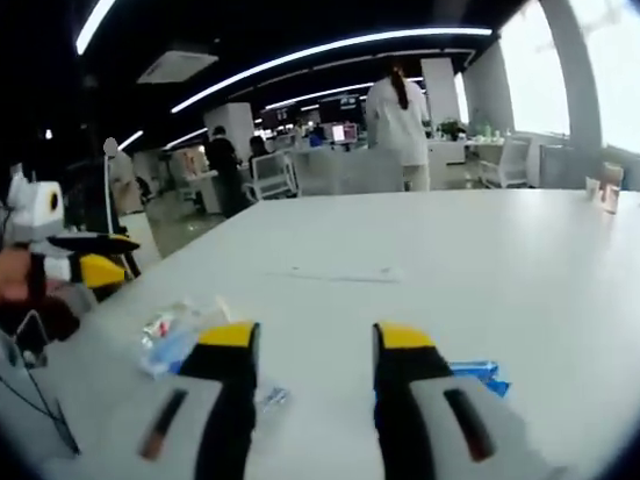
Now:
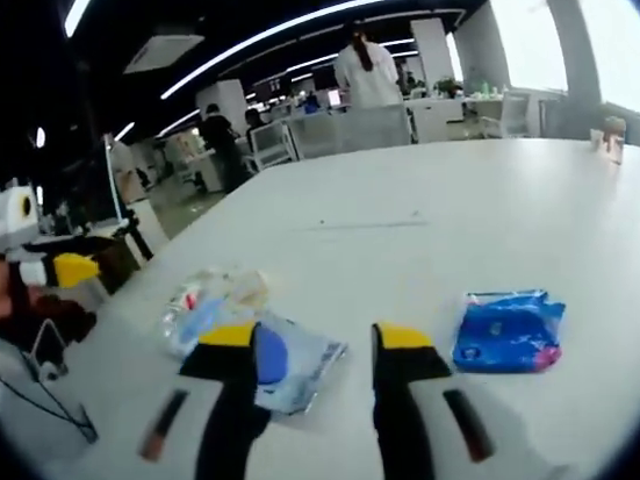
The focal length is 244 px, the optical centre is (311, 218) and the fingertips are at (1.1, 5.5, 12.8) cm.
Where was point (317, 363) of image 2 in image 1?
[265, 400]
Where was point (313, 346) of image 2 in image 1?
[264, 386]
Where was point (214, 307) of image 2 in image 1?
[182, 338]
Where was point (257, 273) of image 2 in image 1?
[223, 314]
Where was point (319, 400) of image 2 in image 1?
[265, 431]
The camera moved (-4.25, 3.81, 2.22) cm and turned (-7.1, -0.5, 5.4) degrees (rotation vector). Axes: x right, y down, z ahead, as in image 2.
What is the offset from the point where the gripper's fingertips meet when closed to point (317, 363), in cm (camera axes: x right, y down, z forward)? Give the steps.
Same point in image 1: (265, 400)
Lens distortion: too large to triangulate
Estimated depth ≈ 23.1 cm
Right of the camera ≈ 0.7 cm
Down from the camera ≈ 15.7 cm
From the fingertips = (right, down, depth) - fingertips = (0.7, 15.7, 23.1) - (1.1, 5.5, 12.8) = (-0.4, 10.2, 10.3) cm
Would the fingertips close on that exact spot? no
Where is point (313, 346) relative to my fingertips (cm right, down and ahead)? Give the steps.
Same point in image 1: (264, 386)
Lens distortion: too large to triangulate
Estimated depth ≈ 25.3 cm
Right of the camera ≈ 0.2 cm
Down from the camera ≈ 14.8 cm
From the fingertips = (right, down, depth) - fingertips = (0.2, 14.8, 25.3) - (1.1, 5.5, 12.8) = (-0.9, 9.3, 12.5) cm
Would the fingertips close on that exact spot? no
